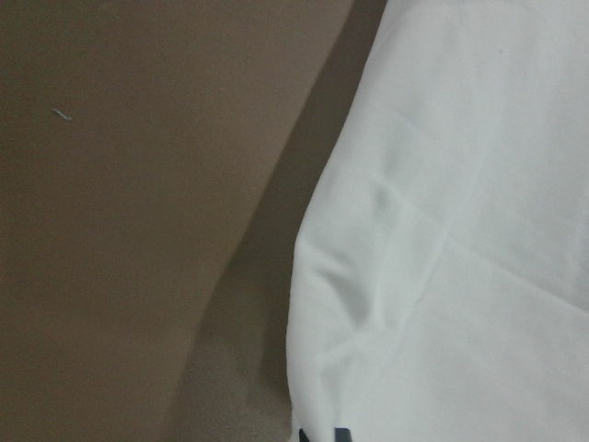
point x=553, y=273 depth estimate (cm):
21.8
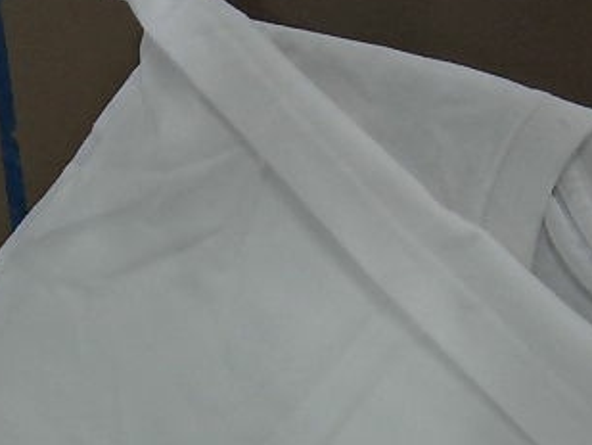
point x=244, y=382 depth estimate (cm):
34.0
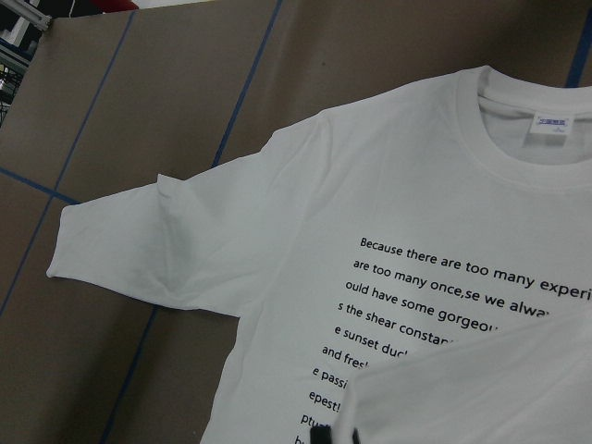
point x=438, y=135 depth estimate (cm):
42.4
